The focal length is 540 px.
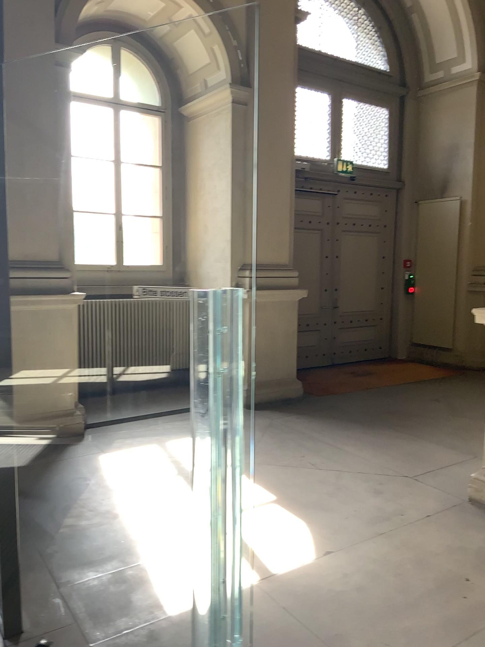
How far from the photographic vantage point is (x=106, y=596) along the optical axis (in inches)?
101

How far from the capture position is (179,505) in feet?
11.6

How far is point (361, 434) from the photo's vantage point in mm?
4992

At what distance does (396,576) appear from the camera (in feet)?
9.06

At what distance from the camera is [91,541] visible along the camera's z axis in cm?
308

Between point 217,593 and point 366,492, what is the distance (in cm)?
240

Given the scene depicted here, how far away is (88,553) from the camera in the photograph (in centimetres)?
295

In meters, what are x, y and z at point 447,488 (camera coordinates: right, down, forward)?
(1.48, 1.23, 3.87)

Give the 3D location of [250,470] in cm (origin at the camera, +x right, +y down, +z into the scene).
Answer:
(7, 118, 412)

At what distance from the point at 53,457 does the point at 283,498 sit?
1896 millimetres

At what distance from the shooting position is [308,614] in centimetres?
246

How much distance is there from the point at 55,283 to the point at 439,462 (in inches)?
140

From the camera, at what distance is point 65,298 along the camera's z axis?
15.6ft

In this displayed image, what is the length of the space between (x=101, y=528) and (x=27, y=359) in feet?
6.65

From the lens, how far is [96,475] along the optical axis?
3941 millimetres

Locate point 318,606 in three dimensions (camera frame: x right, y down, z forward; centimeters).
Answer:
(36, 135, 251)
